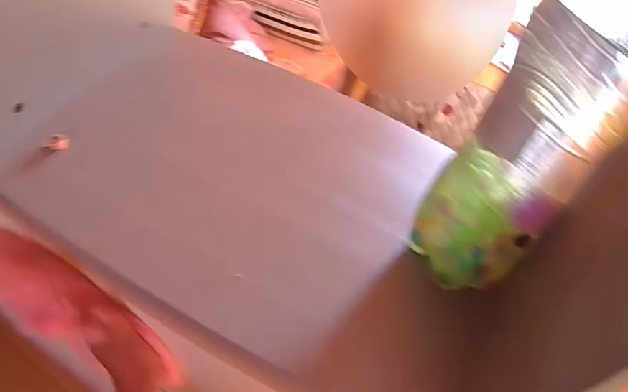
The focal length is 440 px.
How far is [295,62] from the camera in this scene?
1.85 m

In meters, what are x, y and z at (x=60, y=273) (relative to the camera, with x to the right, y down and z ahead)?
(-0.219, 0.069, 0.336)

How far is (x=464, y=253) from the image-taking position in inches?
13.63

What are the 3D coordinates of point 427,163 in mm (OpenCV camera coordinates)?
(139, -39, 527)

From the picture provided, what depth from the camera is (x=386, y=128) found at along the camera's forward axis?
548 millimetres

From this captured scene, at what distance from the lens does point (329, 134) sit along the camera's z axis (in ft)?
1.65

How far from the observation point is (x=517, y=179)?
11.14 inches

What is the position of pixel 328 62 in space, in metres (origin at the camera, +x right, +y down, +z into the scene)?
(0.082, -0.603, 1.958)

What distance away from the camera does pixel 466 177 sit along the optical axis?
12.81 inches

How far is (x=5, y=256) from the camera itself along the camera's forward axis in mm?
328

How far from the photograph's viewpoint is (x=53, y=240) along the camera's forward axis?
1.082 ft

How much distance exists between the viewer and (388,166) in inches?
19.71
